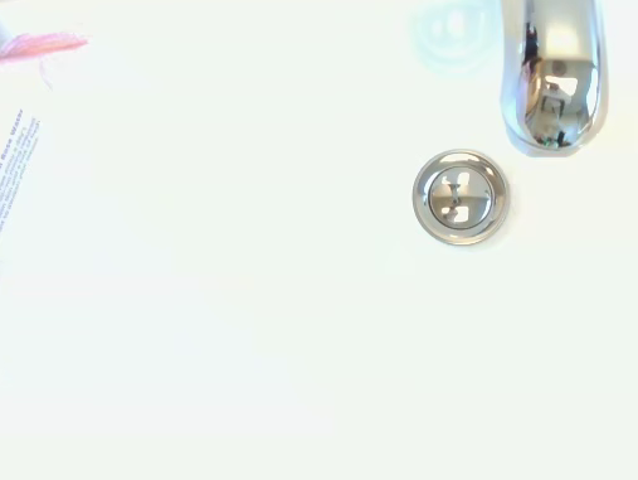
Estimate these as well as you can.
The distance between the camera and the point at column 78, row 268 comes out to 48.3 cm.
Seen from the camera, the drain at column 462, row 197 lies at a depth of 45.9 cm.
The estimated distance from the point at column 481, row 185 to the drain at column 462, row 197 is 1.3 cm.
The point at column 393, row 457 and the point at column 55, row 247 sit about 24.8 cm from each other.
